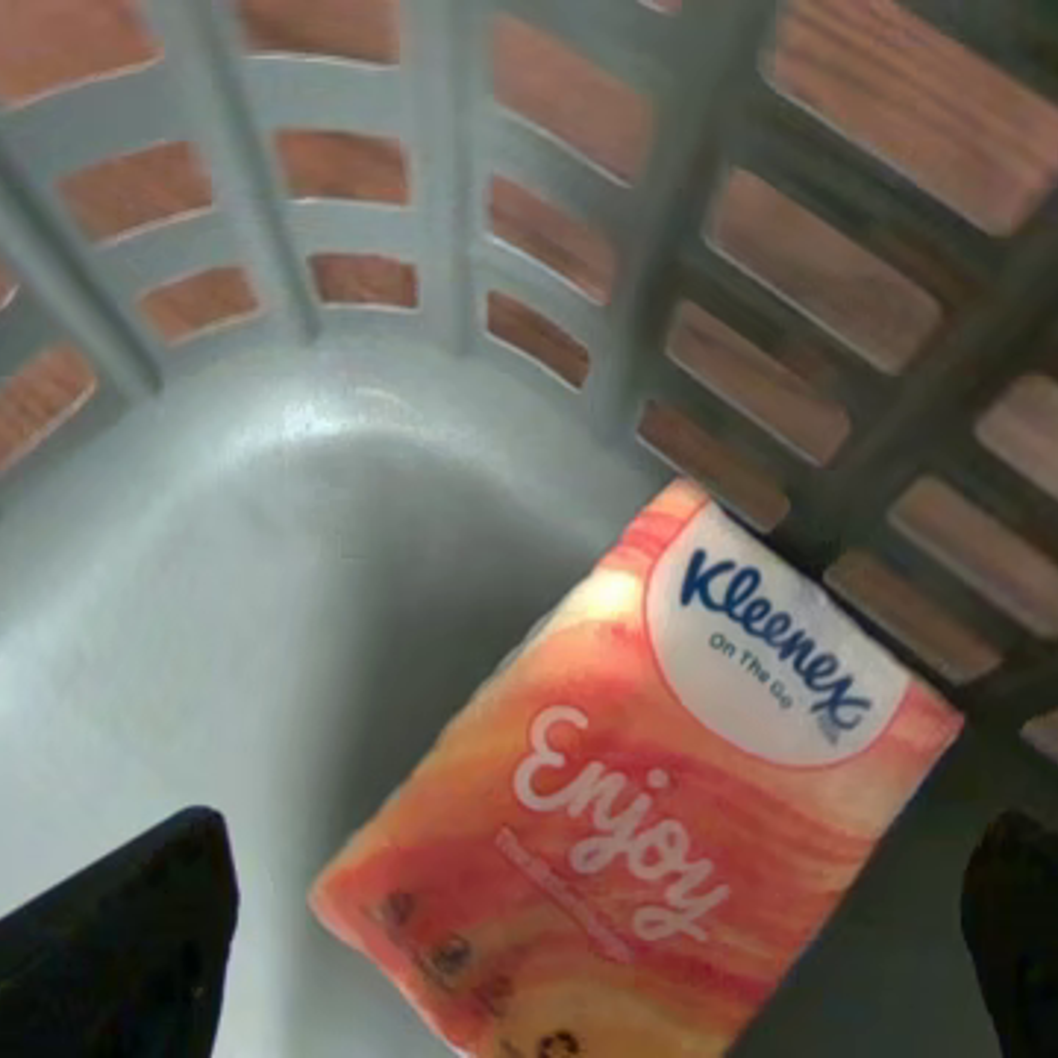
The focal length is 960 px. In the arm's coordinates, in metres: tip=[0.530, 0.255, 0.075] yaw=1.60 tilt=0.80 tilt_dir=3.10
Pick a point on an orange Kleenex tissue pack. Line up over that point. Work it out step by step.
Orange Kleenex tissue pack: pixel (592, 880)
Where the gripper would land: (573, 869)
Offset right in the image ≈ 0.002 m
Offset up in the image ≈ -0.001 m
Image right, in the arm's axes = (cos(yaw), sin(yaw)) = (cos(1.60), sin(1.60)) = (-0.029, 1.000)
Image up, in the arm's axes = (-sin(yaw), cos(yaw)) = (-1.000, -0.029)
Move = offset right * image right + offset up * image up = 0.002 * (-0.029, 1.000) + (-0.001) * (-1.000, -0.029) = (0.001, 0.002) m
Target = tip + move = (0.530, 0.255) + (0.001, 0.002) = (0.531, 0.257) m
Distance to move = sqrt(0.001^2 + 0.002^2) = 0.002 m
Lined up already (within 0.02 m)? 0.002 < 0.02, so yes
